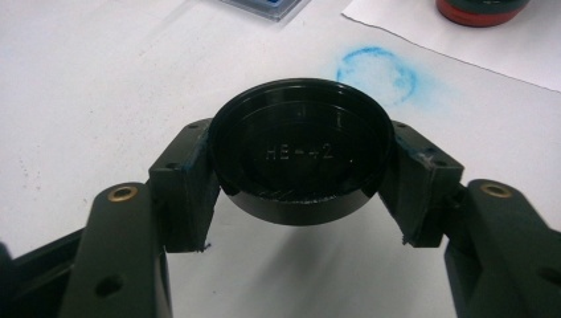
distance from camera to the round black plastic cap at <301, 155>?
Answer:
10.1 centimetres
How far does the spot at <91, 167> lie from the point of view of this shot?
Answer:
16.8 centimetres
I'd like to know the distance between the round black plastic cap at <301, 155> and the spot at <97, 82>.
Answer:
18.2 centimetres
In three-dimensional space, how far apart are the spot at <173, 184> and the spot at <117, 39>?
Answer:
21.1 centimetres
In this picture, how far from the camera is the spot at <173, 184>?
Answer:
7.5 centimetres
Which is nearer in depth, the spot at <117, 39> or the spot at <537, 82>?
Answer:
the spot at <537, 82>
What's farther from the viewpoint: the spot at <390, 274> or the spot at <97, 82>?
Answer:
the spot at <97, 82>
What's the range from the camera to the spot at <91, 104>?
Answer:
19.5 centimetres
